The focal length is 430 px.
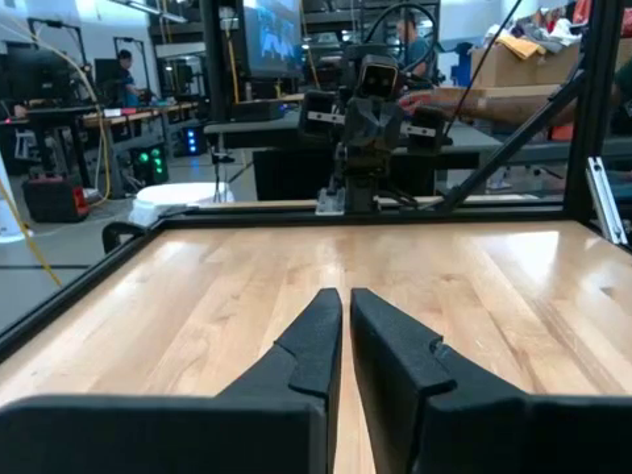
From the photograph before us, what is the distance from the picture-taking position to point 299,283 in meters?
0.521

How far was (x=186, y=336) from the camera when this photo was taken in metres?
0.417

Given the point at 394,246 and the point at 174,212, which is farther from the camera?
the point at 174,212

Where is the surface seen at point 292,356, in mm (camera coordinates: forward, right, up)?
(69, -4, -19)

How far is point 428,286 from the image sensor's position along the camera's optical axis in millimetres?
511

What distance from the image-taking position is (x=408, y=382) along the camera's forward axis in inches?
2.66

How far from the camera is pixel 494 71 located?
6.799ft

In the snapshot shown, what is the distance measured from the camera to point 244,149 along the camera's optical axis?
1.234m

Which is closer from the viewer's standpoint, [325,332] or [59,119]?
[325,332]

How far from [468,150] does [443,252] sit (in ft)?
1.851

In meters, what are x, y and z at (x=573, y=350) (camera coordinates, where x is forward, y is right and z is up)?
(0.377, 0.227, -0.101)

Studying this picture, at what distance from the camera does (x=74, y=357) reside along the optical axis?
1.289ft

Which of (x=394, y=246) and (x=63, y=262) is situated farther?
(x=63, y=262)

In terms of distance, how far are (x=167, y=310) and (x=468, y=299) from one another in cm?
33.4

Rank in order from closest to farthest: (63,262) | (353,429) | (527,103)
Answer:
(353,429) → (527,103) → (63,262)

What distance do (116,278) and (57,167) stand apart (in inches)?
146.72

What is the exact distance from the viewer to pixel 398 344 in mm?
75

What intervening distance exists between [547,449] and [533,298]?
497 millimetres

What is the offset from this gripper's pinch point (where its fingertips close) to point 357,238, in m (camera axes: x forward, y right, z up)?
(0.558, 0.056, 0.017)

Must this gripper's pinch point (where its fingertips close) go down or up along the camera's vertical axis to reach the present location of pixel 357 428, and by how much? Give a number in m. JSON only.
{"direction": "down", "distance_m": 0.117}

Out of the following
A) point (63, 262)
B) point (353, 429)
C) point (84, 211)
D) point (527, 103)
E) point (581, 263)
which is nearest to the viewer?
point (353, 429)

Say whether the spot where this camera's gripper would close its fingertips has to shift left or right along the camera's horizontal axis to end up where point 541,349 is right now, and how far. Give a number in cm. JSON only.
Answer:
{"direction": "right", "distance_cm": 19.3}

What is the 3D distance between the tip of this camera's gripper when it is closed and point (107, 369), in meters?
0.342

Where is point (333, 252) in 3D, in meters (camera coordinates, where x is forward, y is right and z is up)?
(0.616, 0.025, -0.022)

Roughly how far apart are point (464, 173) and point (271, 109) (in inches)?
21.51

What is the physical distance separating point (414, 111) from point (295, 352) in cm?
58.8

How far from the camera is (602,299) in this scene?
1.527ft
